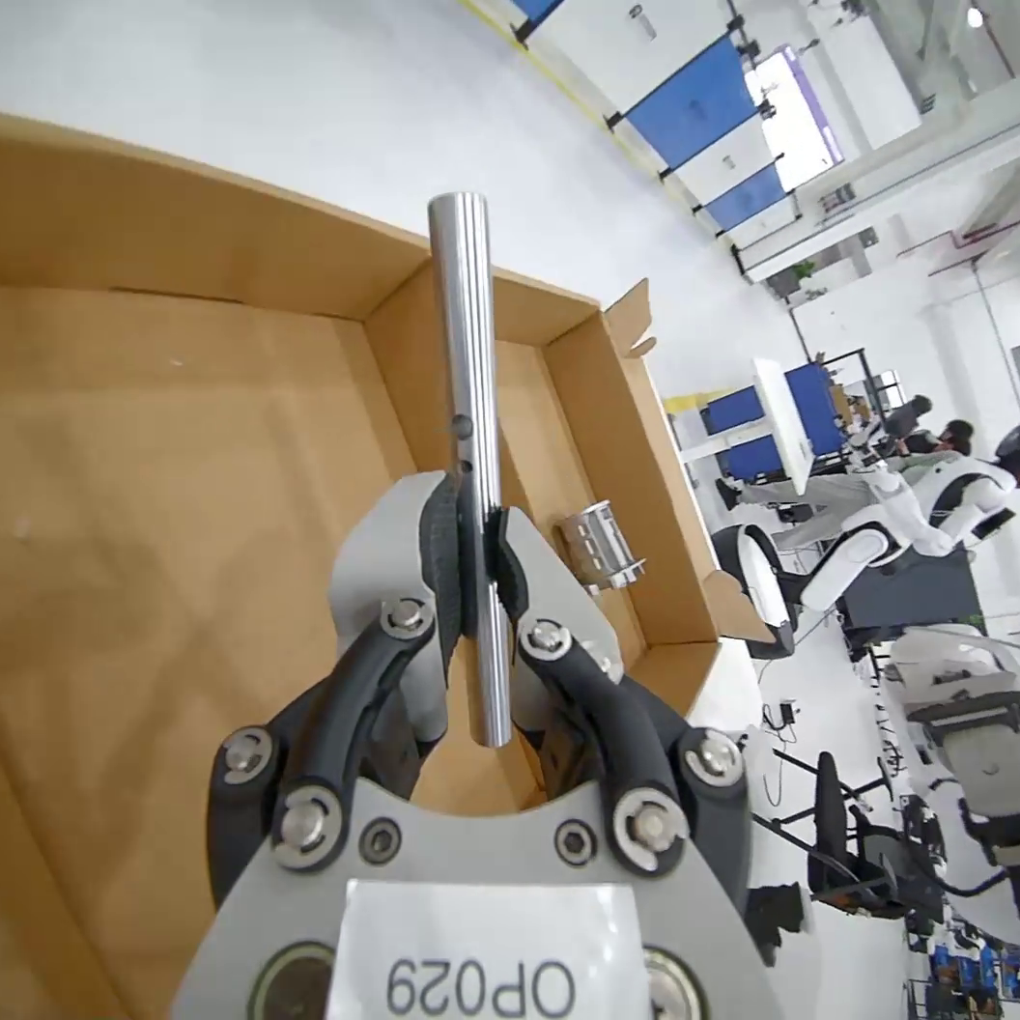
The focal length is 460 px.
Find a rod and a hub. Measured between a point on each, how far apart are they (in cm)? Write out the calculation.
Rod: at (466, 339), depth ≈ 11.6 cm
Hub: at (599, 548), depth ≈ 34.2 cm
Difference in the image plane ≈ 11.4 cm
Depth difference = 34.2 − 11.6 = 22.6 cm
Distance = √(difference in the image plane² + depth difference²) = √(11.4² + 22.6²) = 25.3 cm
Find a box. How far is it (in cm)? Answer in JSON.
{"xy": [119, 467], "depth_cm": 16.5}
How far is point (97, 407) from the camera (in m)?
0.164
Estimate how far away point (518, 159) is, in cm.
215.9
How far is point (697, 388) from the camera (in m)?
3.366
